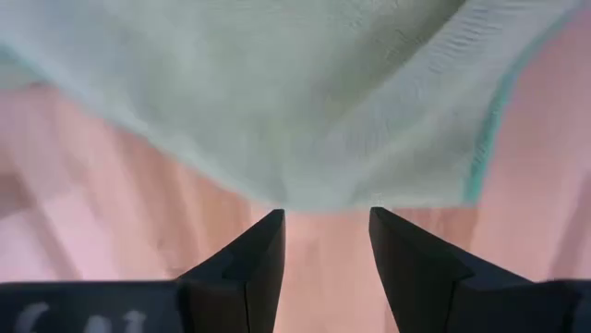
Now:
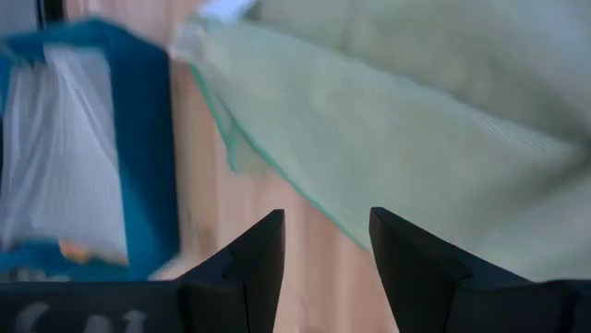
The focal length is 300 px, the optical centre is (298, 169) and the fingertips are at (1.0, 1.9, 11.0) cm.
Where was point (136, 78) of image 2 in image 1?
out of view
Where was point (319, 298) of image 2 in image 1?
[174, 238]
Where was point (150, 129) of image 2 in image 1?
out of view
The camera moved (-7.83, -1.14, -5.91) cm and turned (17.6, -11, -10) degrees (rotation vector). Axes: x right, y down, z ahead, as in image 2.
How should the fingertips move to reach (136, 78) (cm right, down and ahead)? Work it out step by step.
In image 1: out of view, so can't triangulate
Depth by eye ≈ 26.7 cm
Right of the camera ≈ -14.6 cm
Down from the camera ≈ -8.2 cm
From the fingertips = (right, down, depth) - fingertips = (-14.6, -8.2, 26.7) - (1.0, 1.9, 11.0) = (-15.6, -10.1, 15.7) cm
If I closed now, would that point be between the fingertips? no
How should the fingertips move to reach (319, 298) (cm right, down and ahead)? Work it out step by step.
In image 1: (174, 238)
Lens distortion: small
With the camera's turn undone = (174, 238) rotated by (-17.6, 11, 10) degrees = (209, 317)
Disparity in x = 209 - 319 = -110 px
Pixels from centre = 209 - 298 = -89 px
Depth = (focal length * move right - pixels from centre * move ahead) / disparity = (300 * (-7.83) - (-89) * (-5.91)) / (-110) = (-2349 - 525.99) / (-110) = -2874.99 / (-110) = 26.1 cm
Right of the camera = (x - centre x) * depth / focal length = (319 - 298) * 26.1 / 300 = 1.8 cm
Down from the camera = (y - centre y) * depth / focal length = (298 - 169) * 26.1 / 300 = 11.2 cm
From the fingertips = (right, down, depth) - fingertips = (1.8, 11.2, 26.1) - (1.0, 1.9, 11.0) = (0.8, 9.3, 15.1) cm
If I closed now, would that point be between the fingertips? no
